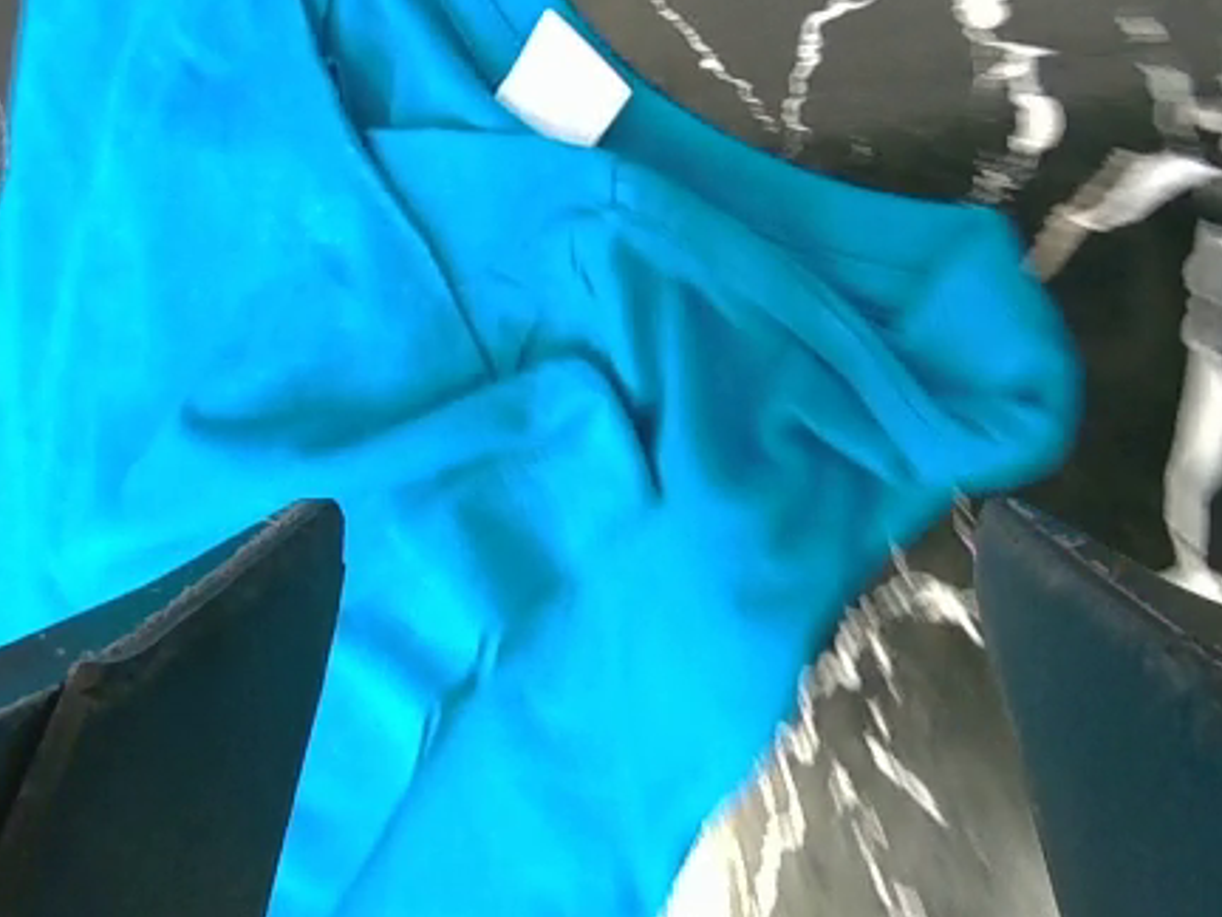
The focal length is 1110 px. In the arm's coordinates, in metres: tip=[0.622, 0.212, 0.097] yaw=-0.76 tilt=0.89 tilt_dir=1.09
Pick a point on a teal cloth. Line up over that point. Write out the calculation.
Teal cloth: pixel (629, 400)
Going straight down, the gripper lands at: (761, 483)
Offset right in the image: about -0.026 m
Offset up in the image: about 0.016 m
Image right, in the arm's axes = (cos(yaw), sin(yaw)) = (cos(-0.76), sin(-0.76)) = (0.725, -0.689)
Image up, in the arm's axes = (-sin(yaw), cos(yaw)) = (0.689, 0.725)
Move = offset right * image right + offset up * image up = -0.026 * (0.725, -0.689) + 0.016 * (0.689, 0.725) = (-0.008, 0.030) m
New position = tip + move = (0.622, 0.212) + (-0.008, 0.030) = (0.614, 0.242) m
Length of the move = sqrt((-0.008)^2 + 0.030^2) = 0.031 m
Lined up to begin with (within 0.02 m)? 0.031 >= 0.02, so no
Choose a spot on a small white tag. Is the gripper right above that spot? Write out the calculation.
Small white tag: pixel (558, 89)
Going straight down, the gripper lands at: (761, 483)
Offset right in the image: about -0.043 m
Offset up in the image: about 0.077 m
Image right, in the arm's axes = (cos(yaw), sin(yaw)) = (cos(-0.76), sin(-0.76)) = (0.725, -0.689)
Image up, in the arm's axes = (-sin(yaw), cos(yaw)) = (0.689, 0.725)
Move = offset right * image right + offset up * image up = -0.043 * (0.725, -0.689) + 0.077 * (0.689, 0.725) = (0.022, 0.085) m
New position = tip + move = (0.622, 0.212) + (0.022, 0.085) = (0.644, 0.297) m
Length of the move = sqrt(0.022^2 + 0.085^2) = 0.088 m
Lined up (within 0.02 m)? 0.088 >= 0.02, so no
